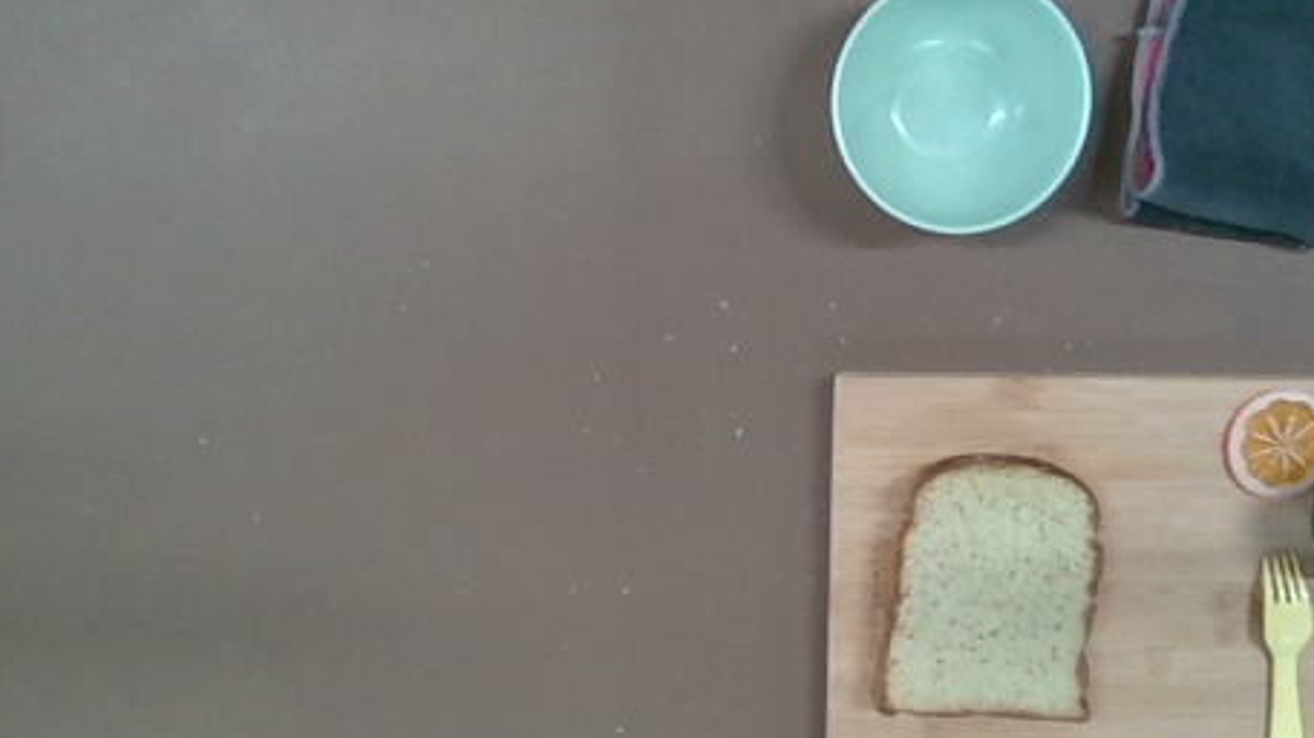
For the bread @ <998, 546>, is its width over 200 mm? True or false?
False
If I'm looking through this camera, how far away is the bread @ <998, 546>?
57.6 cm
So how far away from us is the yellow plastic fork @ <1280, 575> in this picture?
58.7 cm
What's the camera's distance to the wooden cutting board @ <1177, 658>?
60.4 cm
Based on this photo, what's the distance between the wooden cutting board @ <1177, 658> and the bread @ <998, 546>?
12.6 cm
